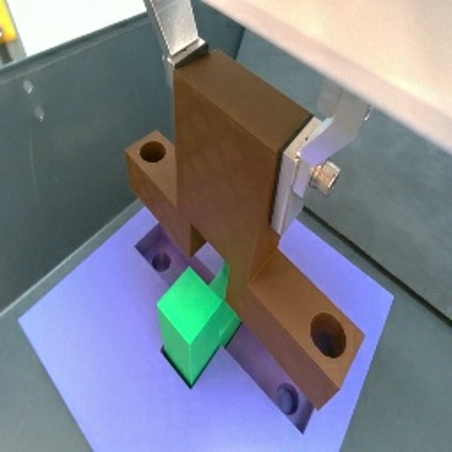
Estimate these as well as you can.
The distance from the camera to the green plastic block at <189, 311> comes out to 173 mm.
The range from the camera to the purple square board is 216 mm.
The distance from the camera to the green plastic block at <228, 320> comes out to 220 mm.
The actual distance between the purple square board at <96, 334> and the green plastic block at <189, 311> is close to 93 mm.
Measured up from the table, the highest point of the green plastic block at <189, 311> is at 108 mm.
